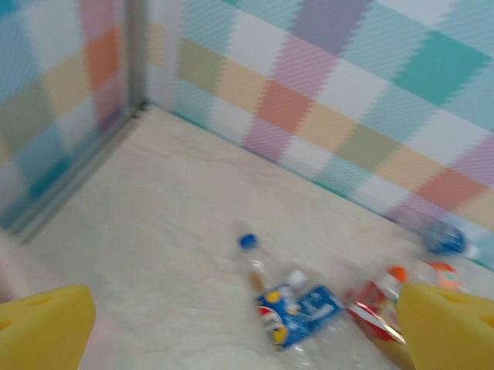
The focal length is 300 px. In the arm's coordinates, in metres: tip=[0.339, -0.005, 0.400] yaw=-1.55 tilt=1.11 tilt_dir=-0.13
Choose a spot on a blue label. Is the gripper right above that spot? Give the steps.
Blue label: pixel (285, 327)
Where the gripper would land: below the picture
Gap right in the picture ≈ 0.158 m
Gap up in the picture ≈ 0.063 m
Picture right, in the arm's axes = (cos(yaw), sin(yaw)) = (cos(-1.55), sin(-1.55)) = (0.021, -1.000)
Picture up, in the arm's axes = (-sin(yaw), cos(yaw)) = (1.000, 0.021)
Move = gap right · picture right + gap up · picture up = 0.158 · (0.021, -1.000) + 0.063 · (1.000, 0.021) = (0.066, -0.157) m
New position = tip + move = (0.339, -0.005) + (0.066, -0.157) = (0.405, -0.162) m
Length of the move = √(0.066² + (-0.157)²) = 0.170 m
Lined up (within 0.02 m)? 0.170 ≥ 0.02, so no
